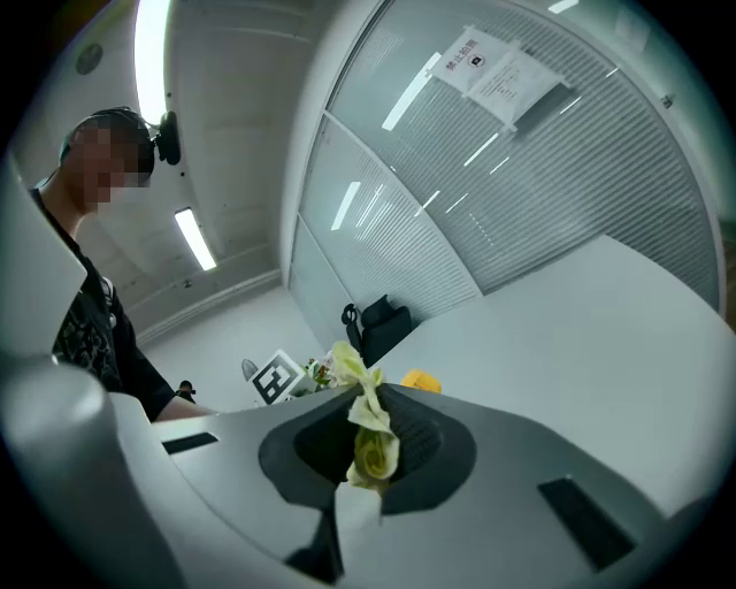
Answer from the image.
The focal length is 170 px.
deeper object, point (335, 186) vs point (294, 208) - point (294, 208)
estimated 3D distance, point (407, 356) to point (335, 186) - 1.33 m
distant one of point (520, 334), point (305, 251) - point (305, 251)
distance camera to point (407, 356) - 0.68 m
